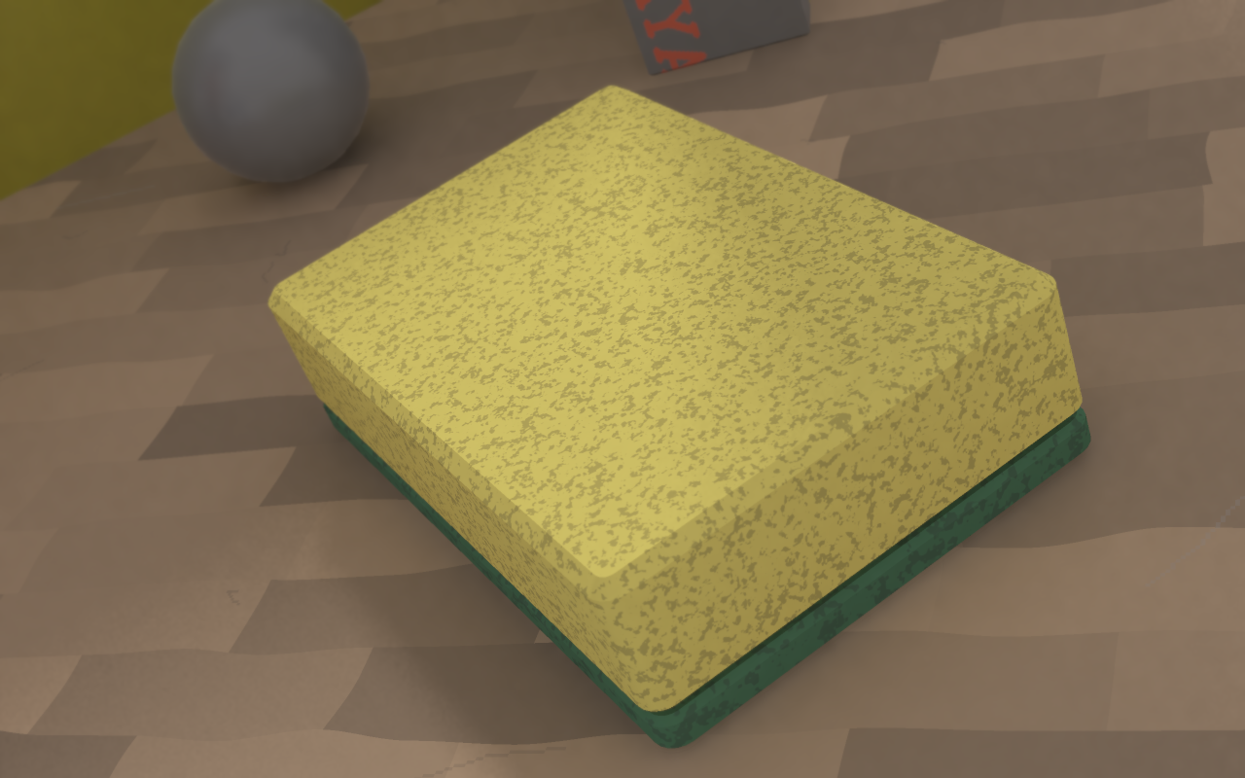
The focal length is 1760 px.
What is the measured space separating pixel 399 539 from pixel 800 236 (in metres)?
0.08

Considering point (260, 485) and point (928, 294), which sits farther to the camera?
point (260, 485)

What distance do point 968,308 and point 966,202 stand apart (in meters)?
0.08

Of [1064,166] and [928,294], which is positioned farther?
[1064,166]

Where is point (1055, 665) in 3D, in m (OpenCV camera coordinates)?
(0.053, 0.034, 0.214)

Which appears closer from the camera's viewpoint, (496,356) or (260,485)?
(496,356)

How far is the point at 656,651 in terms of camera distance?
0.700ft

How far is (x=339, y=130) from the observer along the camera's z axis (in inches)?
15.02

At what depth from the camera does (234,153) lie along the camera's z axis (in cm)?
37.7

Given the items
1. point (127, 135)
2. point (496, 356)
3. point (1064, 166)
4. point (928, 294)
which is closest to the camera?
point (928, 294)

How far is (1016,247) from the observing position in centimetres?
28.6

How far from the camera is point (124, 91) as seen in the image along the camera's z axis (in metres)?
0.45

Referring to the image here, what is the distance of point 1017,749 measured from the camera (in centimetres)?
20.6

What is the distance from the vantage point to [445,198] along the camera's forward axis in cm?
30.0

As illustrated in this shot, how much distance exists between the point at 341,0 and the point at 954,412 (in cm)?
28.7

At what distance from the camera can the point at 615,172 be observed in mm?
287

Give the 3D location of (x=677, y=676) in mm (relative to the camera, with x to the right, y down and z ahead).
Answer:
(7, 35, 217)

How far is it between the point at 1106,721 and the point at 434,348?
0.364ft

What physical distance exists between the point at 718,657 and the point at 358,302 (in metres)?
0.09

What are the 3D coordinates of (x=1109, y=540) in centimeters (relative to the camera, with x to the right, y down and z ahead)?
(6.3, 2.0, 22.8)

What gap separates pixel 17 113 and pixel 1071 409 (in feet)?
0.99

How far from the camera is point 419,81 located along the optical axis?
42.0 centimetres

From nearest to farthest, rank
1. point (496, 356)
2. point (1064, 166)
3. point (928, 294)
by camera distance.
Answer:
1. point (928, 294)
2. point (496, 356)
3. point (1064, 166)
